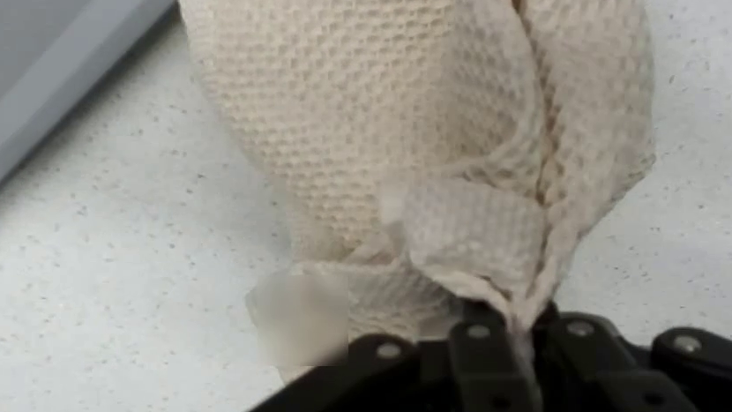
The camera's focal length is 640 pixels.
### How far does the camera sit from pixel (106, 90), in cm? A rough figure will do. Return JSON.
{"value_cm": 28}

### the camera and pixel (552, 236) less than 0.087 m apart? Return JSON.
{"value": false}

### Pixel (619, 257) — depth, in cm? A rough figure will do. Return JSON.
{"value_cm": 36}

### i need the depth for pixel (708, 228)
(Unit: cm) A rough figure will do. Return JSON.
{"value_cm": 36}

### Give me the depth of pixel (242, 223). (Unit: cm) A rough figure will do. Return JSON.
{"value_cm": 32}

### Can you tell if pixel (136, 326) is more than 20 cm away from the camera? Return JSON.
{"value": true}

